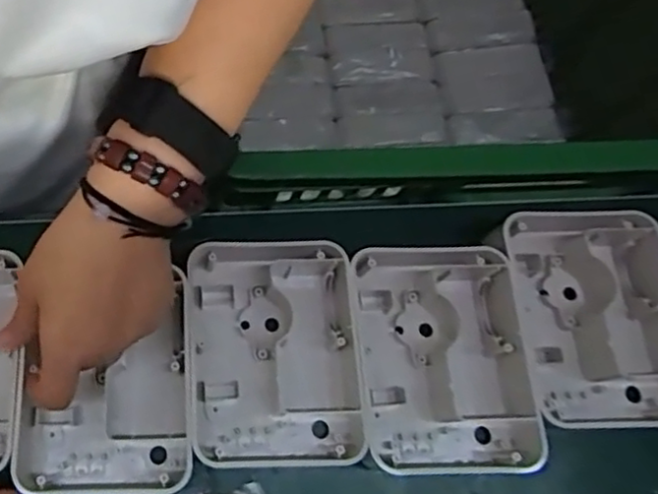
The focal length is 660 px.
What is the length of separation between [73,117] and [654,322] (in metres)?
0.38

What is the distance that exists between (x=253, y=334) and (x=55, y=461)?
0.14 m

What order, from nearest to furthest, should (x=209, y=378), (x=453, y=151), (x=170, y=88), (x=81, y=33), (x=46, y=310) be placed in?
(x=81, y=33), (x=170, y=88), (x=46, y=310), (x=209, y=378), (x=453, y=151)

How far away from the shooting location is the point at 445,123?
0.81 m

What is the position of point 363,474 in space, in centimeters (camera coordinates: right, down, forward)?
(1.6, 13.4, 42.2)

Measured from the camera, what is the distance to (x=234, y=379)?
0.42 m

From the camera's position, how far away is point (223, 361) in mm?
419

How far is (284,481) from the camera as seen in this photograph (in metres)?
0.41

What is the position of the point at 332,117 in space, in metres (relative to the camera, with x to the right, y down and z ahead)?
(0.001, -0.150, 0.774)

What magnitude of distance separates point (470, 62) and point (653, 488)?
1.689ft

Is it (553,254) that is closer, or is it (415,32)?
(553,254)

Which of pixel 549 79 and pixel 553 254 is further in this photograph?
pixel 549 79

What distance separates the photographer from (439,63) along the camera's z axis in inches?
32.68

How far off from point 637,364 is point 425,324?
13.9cm

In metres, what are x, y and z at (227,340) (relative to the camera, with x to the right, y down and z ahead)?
(-0.066, 0.059, 0.424)

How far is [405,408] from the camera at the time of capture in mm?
435

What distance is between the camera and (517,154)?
0.45 metres

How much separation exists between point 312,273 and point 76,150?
6.73 inches

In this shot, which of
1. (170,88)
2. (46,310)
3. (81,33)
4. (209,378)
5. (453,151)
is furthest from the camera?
(453,151)

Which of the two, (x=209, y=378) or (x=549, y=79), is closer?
(x=209, y=378)

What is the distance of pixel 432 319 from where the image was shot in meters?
0.46

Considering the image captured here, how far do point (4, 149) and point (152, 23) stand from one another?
16.5 cm

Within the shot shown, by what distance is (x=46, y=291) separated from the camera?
0.32 m
